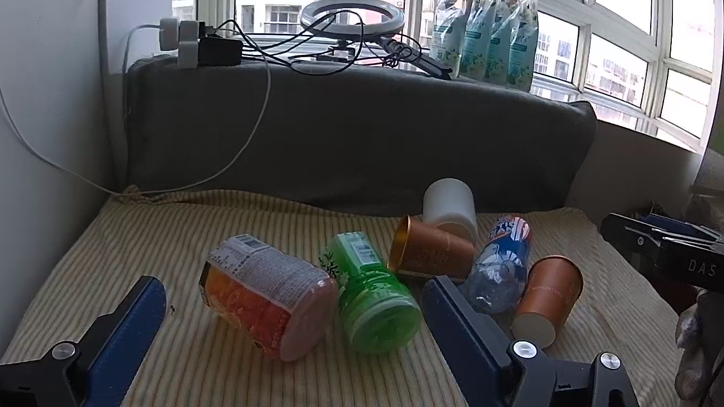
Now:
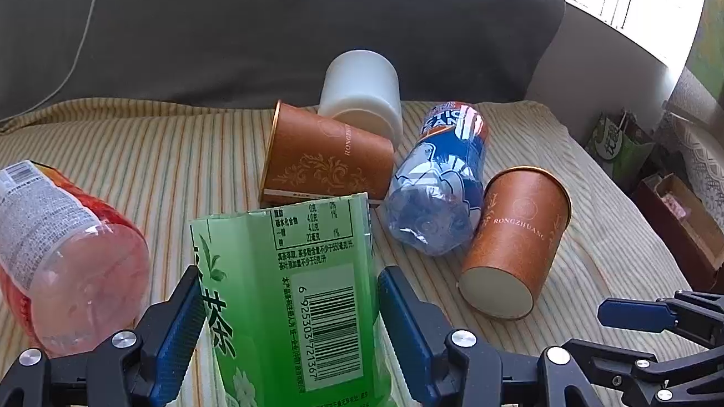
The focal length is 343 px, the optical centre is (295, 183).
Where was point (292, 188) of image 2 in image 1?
[415, 269]
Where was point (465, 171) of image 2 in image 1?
[516, 260]
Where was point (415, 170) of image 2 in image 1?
[487, 259]
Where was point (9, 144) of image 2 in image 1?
[164, 213]
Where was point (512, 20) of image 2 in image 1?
[555, 143]
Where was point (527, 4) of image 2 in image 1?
[566, 131]
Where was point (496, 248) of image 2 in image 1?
[534, 302]
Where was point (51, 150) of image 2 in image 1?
[215, 226]
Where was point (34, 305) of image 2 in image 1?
[290, 322]
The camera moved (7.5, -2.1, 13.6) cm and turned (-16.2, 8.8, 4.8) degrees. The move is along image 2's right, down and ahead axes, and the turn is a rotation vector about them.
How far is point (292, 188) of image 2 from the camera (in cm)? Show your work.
Same point in image 1: (415, 269)
Lens distortion: too large to triangulate
Depth by eye ~ 21.7 cm
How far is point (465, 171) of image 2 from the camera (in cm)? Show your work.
Same point in image 1: (516, 260)
Lens distortion: too large to triangulate
Depth by eye ~ 19.7 cm
